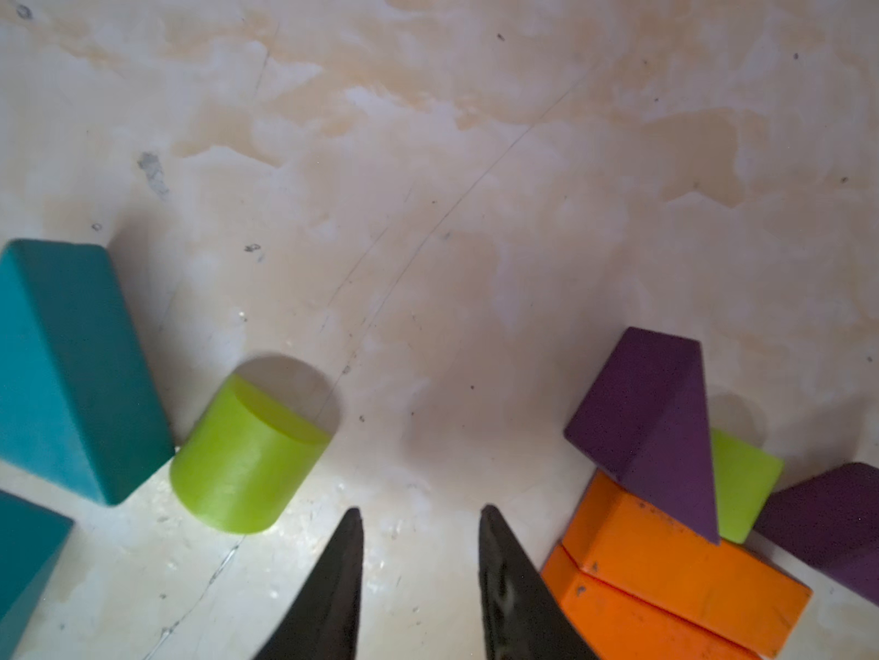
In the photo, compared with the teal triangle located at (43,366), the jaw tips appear lower.
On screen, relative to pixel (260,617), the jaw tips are higher.
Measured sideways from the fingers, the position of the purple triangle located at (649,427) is 6.4 cm right.
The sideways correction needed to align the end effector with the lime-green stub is 10.8 cm right.
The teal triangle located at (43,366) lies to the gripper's left.
